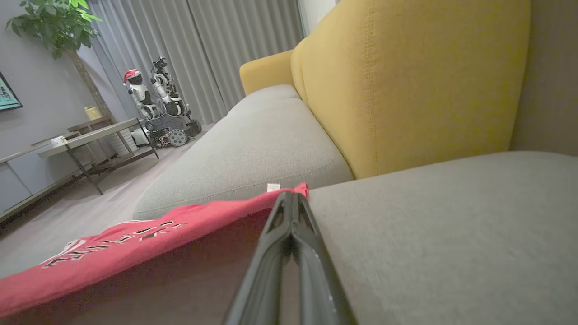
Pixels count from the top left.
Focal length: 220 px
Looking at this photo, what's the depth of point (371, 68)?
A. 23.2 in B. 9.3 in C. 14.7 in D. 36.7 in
C
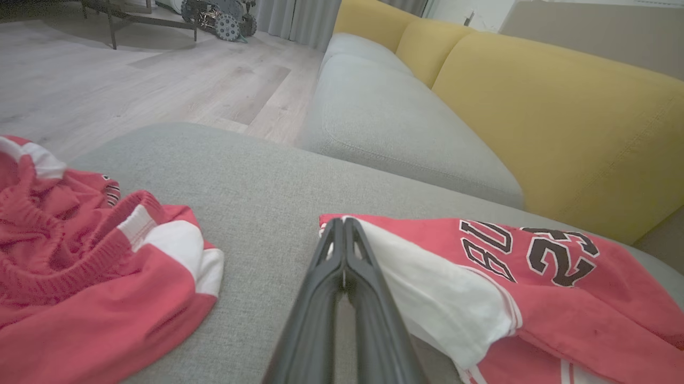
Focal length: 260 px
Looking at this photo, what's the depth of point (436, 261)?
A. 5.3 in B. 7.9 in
A
